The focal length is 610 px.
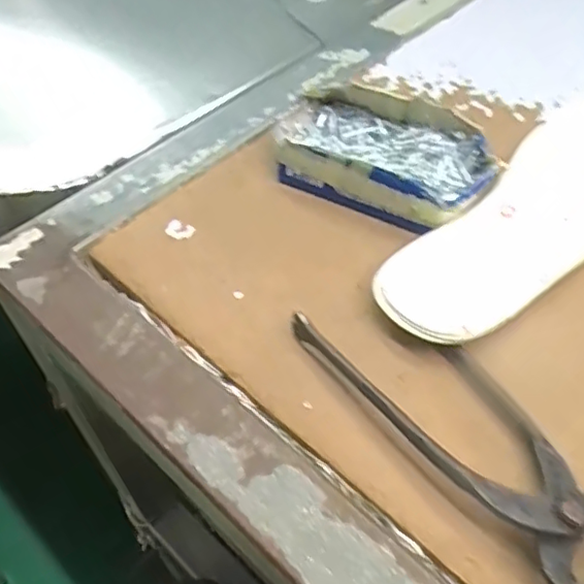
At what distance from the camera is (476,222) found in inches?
13.43

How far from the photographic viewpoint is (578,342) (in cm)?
30.5

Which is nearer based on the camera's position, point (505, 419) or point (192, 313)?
point (505, 419)

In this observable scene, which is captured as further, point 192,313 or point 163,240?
point 163,240

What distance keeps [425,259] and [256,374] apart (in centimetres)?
10.9

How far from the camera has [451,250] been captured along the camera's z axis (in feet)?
1.076

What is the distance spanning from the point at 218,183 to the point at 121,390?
151 mm

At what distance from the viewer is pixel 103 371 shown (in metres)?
0.291

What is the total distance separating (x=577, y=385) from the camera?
0.291m

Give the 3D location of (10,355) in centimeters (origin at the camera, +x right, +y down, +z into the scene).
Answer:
(-66.4, 15.0, 143.1)

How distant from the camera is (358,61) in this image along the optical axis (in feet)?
1.493

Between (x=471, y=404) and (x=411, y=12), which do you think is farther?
(x=411, y=12)

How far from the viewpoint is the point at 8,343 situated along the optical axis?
4.644 feet

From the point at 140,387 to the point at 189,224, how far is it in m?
0.108

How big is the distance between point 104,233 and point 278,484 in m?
0.179

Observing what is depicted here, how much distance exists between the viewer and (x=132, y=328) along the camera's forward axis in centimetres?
30.8

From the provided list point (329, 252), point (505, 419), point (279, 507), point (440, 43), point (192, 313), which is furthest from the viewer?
point (440, 43)

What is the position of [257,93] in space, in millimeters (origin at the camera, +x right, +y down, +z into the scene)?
(-25, -143, 436)

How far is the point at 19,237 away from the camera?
34.7 centimetres

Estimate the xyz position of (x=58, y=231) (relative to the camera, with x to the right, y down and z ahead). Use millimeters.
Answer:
(-137, -35, 356)

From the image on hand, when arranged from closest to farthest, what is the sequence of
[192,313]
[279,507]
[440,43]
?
[279,507] → [192,313] → [440,43]

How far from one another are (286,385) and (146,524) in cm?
41.9

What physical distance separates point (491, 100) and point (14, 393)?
4.500 ft
